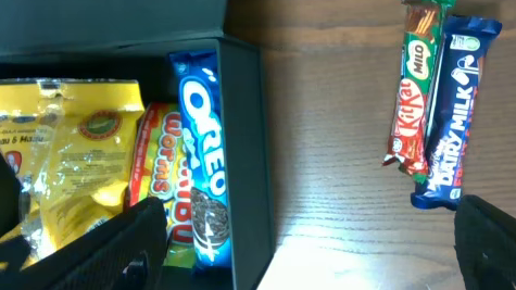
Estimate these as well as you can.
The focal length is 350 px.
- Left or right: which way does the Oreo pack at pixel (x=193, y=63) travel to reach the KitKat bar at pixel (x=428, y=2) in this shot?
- Right.
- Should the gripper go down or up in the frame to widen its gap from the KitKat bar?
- Down.
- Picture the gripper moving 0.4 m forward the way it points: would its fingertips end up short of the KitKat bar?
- No.
